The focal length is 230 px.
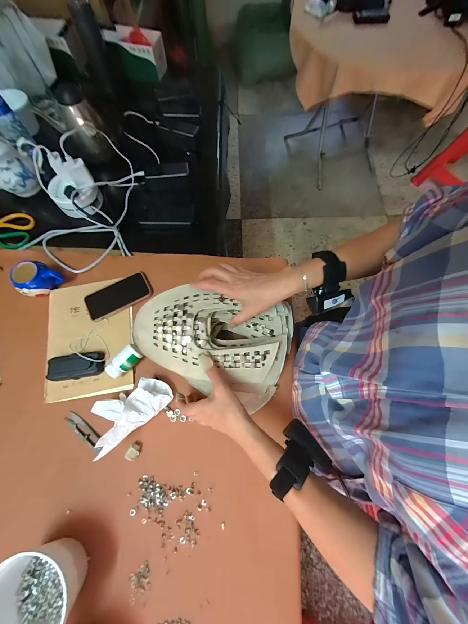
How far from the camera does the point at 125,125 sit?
2.586 feet

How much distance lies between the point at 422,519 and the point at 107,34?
1.683 metres

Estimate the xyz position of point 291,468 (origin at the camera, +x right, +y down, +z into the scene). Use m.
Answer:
(0.073, 0.199, 0.287)

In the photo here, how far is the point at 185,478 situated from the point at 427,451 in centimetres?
41.2

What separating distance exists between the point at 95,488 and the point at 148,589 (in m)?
0.177

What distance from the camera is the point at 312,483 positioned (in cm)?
27.9

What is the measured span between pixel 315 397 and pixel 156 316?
295mm

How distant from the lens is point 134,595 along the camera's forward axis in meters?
0.361

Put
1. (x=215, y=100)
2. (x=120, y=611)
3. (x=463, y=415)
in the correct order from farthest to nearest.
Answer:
(x=215, y=100) → (x=120, y=611) → (x=463, y=415)

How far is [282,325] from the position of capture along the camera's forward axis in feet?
1.484

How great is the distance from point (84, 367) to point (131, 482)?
0.238m

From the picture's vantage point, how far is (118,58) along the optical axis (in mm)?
863

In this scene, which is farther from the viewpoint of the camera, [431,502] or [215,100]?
[215,100]

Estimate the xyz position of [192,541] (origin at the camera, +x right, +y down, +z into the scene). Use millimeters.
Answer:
(-71, 392, 385)

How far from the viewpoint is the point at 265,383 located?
0.407 metres

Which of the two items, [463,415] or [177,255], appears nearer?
[463,415]

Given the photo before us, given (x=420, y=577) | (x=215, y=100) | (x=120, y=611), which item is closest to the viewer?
(x=420, y=577)

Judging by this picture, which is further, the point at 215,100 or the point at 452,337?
the point at 215,100

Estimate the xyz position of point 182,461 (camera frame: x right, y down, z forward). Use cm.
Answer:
(-10.1, 29.2, 43.9)

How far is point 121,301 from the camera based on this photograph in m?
0.533

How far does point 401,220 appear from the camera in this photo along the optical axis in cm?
33.0

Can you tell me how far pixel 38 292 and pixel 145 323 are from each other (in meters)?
0.330

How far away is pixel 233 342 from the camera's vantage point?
437 mm
